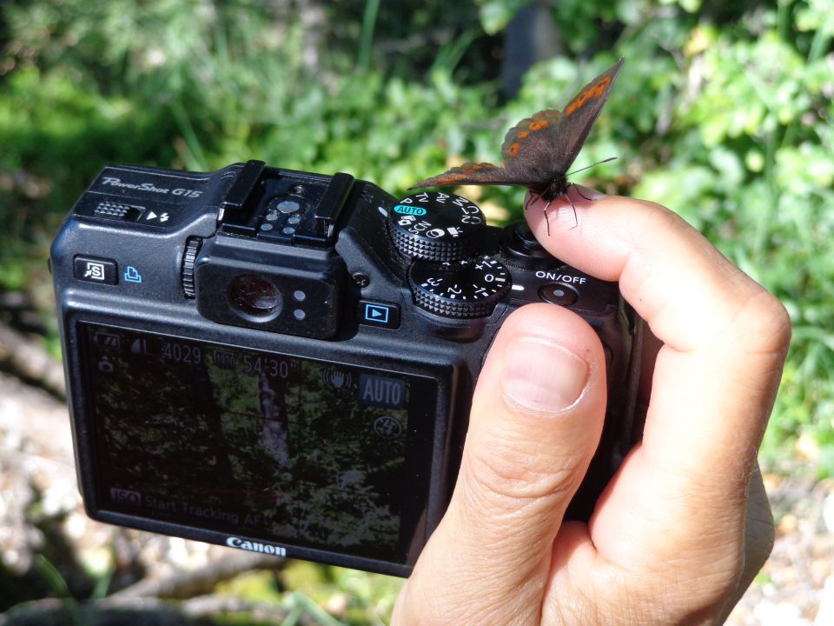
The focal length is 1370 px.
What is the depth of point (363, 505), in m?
0.252
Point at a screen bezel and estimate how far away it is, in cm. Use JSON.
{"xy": [304, 350], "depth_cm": 23.9}
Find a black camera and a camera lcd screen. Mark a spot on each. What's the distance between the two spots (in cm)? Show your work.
Black camera: pixel (298, 356), depth ~ 23.9 cm
Camera lcd screen: pixel (259, 441), depth ~ 24.8 cm
Gap in the image plane ~ 1.7 cm
Depth gap = 24.8 - 23.9 = 0.9 cm
Total distance = sqrt(gap in the image plane**2 + depth gap**2) = sqrt(1.7**2 + 0.9**2) = 1.9 cm
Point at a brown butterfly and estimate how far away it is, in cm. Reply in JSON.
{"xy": [539, 145], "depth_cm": 22.3}
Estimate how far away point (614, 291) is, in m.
0.232
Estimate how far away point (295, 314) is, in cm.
23.5
